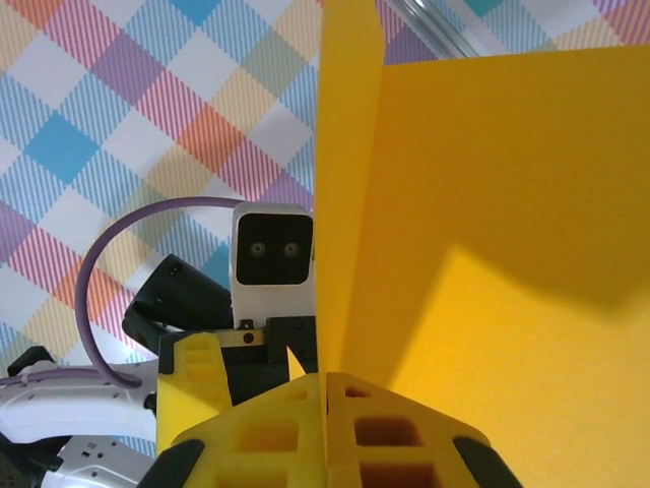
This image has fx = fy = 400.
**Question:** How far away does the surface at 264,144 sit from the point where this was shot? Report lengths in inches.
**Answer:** Close to 24.7 in.

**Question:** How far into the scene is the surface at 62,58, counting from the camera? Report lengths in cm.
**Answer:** Its depth is about 50.3 cm.

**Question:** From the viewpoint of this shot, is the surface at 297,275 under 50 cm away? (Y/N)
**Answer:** Y

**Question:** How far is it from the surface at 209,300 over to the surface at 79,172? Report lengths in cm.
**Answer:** 38.0 cm

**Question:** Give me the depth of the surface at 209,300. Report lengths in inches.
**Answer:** The surface at 209,300 sits about 11.2 in away.

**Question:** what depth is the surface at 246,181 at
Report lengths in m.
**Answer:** 0.628 m, roughly.

